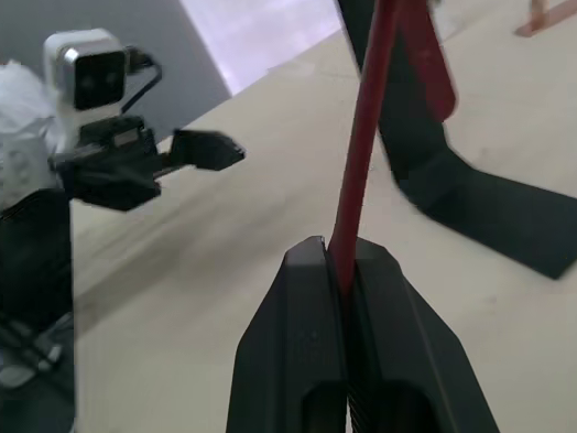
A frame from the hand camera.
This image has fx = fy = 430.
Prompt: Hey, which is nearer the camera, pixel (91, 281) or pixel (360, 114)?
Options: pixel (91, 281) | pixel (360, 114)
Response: pixel (360, 114)

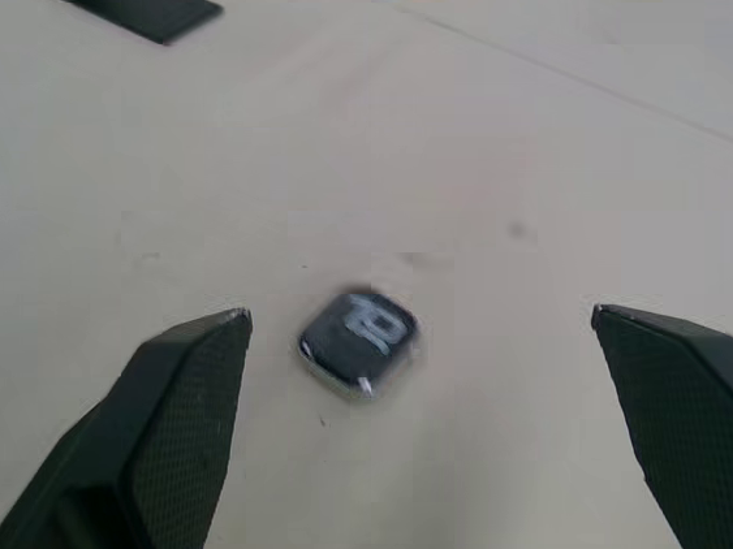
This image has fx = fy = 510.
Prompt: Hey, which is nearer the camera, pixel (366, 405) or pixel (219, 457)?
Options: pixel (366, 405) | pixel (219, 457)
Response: pixel (219, 457)

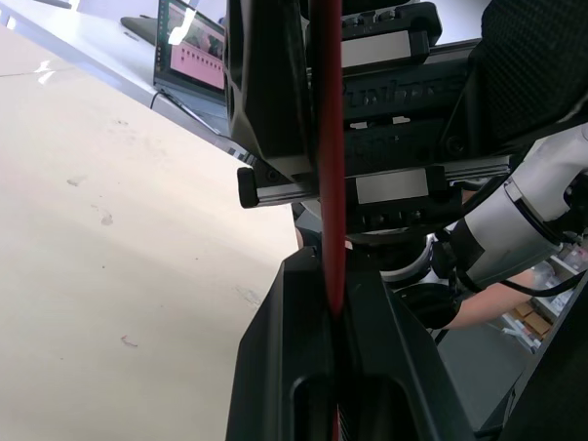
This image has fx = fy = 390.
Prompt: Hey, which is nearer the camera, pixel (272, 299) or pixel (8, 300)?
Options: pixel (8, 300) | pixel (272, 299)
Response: pixel (272, 299)

